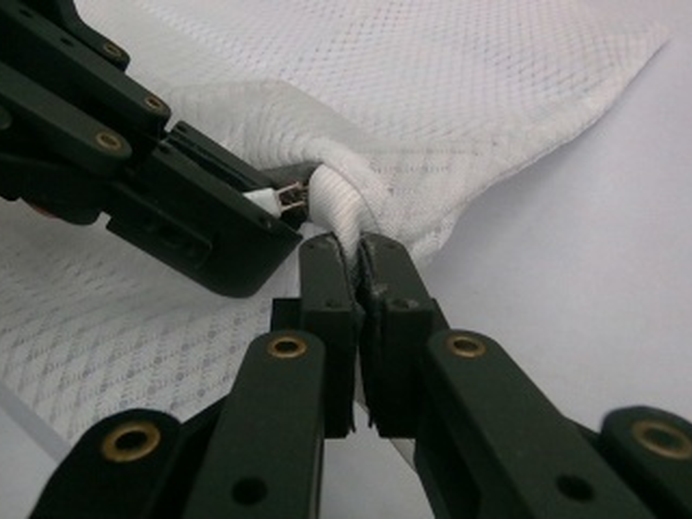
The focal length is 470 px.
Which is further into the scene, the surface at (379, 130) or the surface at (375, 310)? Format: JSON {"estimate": "surface at (379, 130)"}
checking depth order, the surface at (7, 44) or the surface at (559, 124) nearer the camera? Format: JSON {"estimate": "surface at (7, 44)"}
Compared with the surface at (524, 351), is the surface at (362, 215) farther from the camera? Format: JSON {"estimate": false}
